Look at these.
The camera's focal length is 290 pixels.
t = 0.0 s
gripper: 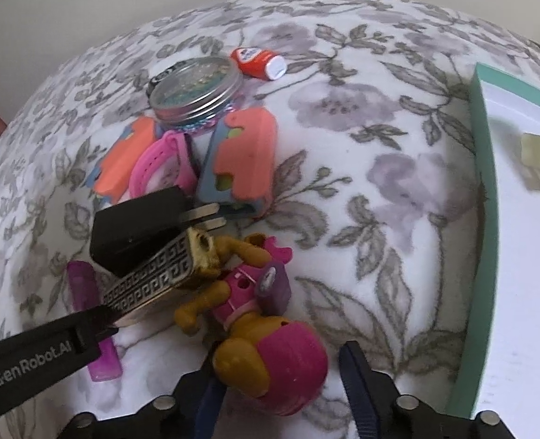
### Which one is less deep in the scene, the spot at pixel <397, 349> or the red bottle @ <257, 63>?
spot at pixel <397, 349>

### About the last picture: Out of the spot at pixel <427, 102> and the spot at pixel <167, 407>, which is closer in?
spot at pixel <167, 407>

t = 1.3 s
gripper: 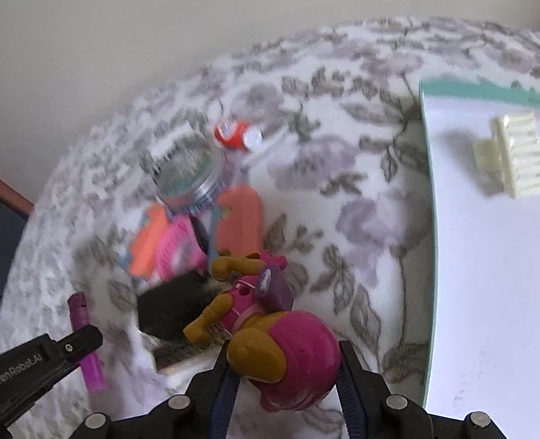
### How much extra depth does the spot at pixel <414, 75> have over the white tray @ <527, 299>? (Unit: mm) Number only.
130

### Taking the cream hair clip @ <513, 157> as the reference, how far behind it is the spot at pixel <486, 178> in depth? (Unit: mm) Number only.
40

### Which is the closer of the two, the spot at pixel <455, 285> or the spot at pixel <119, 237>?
spot at pixel <455, 285>

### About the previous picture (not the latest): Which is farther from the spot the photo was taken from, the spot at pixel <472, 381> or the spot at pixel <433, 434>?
spot at pixel <472, 381>

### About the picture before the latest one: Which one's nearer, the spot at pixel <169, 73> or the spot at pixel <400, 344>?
spot at pixel <400, 344>

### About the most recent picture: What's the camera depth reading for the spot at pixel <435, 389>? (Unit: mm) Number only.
113

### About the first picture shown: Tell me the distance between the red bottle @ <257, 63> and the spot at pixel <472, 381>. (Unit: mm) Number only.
245

